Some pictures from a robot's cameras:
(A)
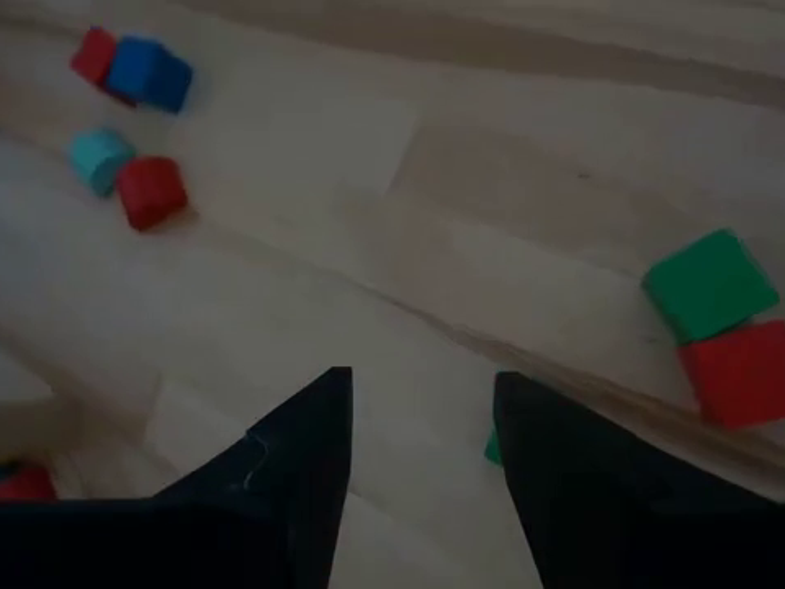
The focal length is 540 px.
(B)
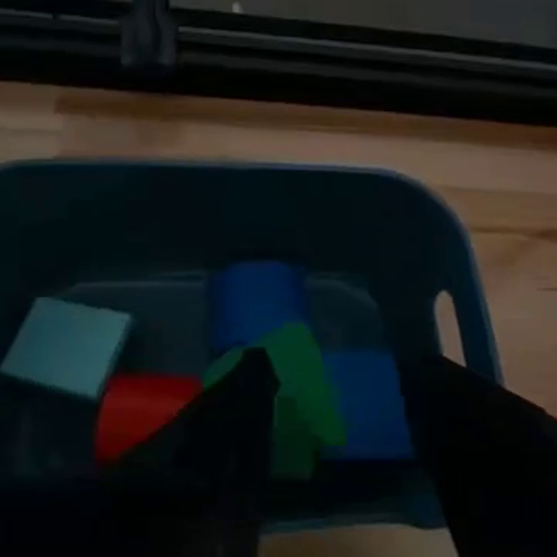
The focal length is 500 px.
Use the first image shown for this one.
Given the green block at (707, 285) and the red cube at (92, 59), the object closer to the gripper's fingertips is the green block.
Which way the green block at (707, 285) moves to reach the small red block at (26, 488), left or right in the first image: left.
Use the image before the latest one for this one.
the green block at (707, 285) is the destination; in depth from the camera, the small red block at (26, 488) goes closer
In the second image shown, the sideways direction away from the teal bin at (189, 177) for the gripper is right.
